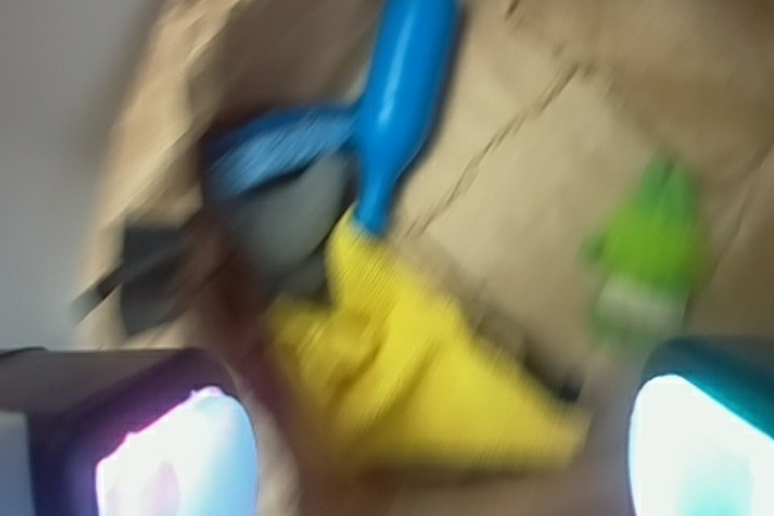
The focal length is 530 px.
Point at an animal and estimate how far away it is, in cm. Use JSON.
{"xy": [650, 248], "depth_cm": 19.9}
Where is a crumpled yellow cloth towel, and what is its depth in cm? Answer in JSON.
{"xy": [403, 360], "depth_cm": 22.0}
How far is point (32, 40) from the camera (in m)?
0.259
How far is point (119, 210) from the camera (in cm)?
16.1
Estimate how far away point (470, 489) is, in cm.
18.8
